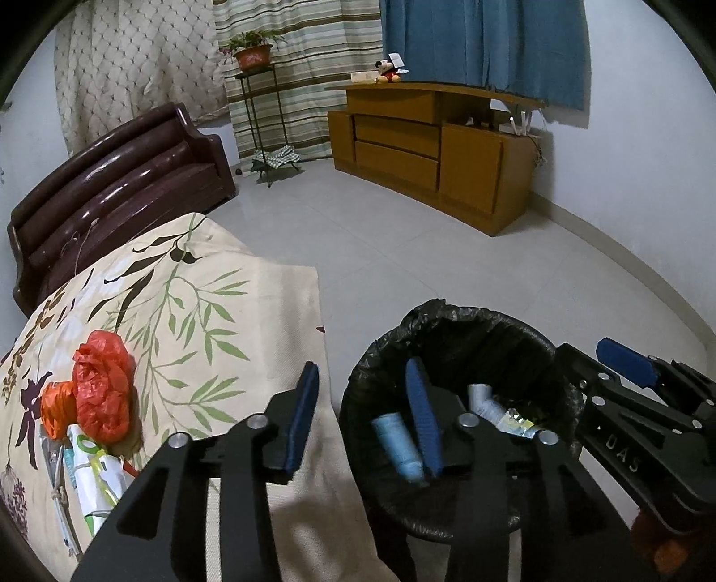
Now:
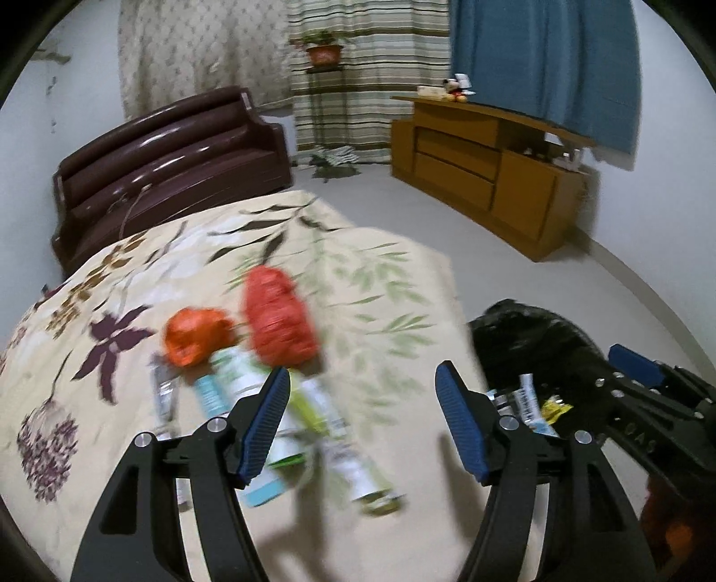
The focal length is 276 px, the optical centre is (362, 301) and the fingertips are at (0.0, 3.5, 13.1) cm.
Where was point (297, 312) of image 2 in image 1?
[101, 390]
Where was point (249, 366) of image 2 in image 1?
[78, 445]
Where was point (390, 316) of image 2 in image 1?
[199, 380]
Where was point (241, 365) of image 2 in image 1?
[76, 443]
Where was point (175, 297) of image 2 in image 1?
[65, 362]
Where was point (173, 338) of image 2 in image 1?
[45, 414]
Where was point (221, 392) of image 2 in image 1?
[72, 466]
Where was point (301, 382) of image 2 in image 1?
[109, 465]
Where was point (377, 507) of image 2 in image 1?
out of view
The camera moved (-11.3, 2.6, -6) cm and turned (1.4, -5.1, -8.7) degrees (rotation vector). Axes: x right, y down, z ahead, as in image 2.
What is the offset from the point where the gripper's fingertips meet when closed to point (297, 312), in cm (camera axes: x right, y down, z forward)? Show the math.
Match in image 1: (101, 390)
Lens distortion: too large to triangulate
Depth by eye ≈ 17.1 cm
Right of the camera = (x - centre x) * depth / focal length = (297 - 362) * 17.1 / 276 = -4.0 cm
Down from the camera = (y - centre y) * depth / focal length = (312 - 301) * 17.1 / 276 = 0.7 cm
From the fingertips = (right, down, depth) - fingertips = (-4.0, 0.7, 17.1) - (0.0, 3.5, 13.1) = (-4.0, -2.8, 4.0) cm
Between the fingers? no
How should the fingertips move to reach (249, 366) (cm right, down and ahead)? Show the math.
Match in image 1: (78, 445)
Lens distortion: too large to triangulate
Depth by eye ≈ 15.5 cm
Right of the camera ≈ -6.9 cm
Down from the camera ≈ 4.0 cm
From the fingertips = (right, down, depth) - fingertips = (-6.9, 4.0, 15.5) - (0.0, 3.5, 13.1) = (-6.9, 0.5, 2.4) cm
Between the fingers? no
